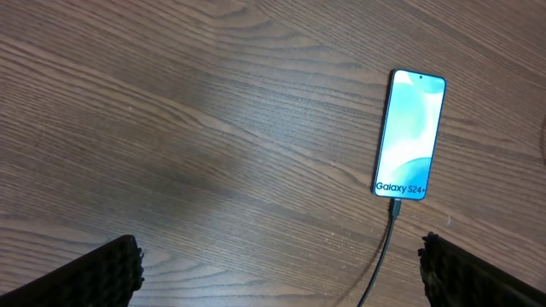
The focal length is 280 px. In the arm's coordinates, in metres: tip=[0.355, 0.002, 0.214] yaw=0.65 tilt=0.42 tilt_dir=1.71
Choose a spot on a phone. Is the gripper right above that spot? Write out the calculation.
Phone: at (418, 88)
Where the gripper would land: (229, 165)
Gap right in the picture: about 0.226 m
Gap up in the picture: about 0.094 m
Picture right, in the arm's axes = (cos(yaw), sin(yaw)) = (cos(0.65), sin(0.65)) = (0.796, 0.605)
Picture up, in the arm's axes = (-sin(yaw), cos(yaw)) = (-0.605, 0.796)
Move = gap right * picture right + gap up * picture up = 0.226 * (0.796, 0.605) + 0.094 * (-0.605, 0.796) = (0.123, 0.212) m
Target = tip + move = (0.355, 0.002) + (0.123, 0.212) = (0.478, 0.214) m
Length of the move = sqrt(0.123^2 + 0.212^2) = 0.245 m
Lined up (within 0.02 m)? 0.245 >= 0.02, so no
